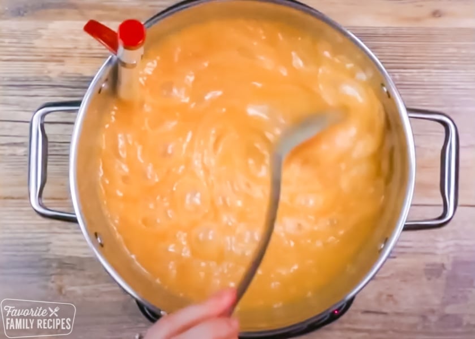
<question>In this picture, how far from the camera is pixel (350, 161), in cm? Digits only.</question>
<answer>74.1</answer>
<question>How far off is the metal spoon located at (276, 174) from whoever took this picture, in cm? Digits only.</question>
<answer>74.1</answer>
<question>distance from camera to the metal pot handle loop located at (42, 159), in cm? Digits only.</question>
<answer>70.1</answer>
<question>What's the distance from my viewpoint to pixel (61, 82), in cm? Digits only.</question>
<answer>78.1</answer>
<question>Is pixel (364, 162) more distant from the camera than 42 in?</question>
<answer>No.</answer>
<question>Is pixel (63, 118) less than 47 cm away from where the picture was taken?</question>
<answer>No.</answer>
